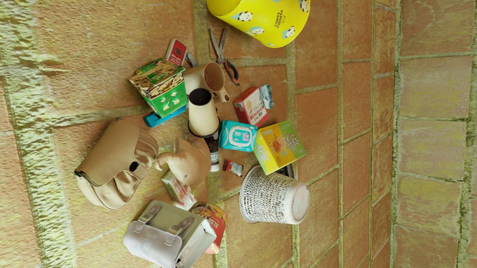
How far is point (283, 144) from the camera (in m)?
1.242
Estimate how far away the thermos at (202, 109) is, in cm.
92.7
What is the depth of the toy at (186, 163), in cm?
92.9
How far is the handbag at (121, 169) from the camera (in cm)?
79.7
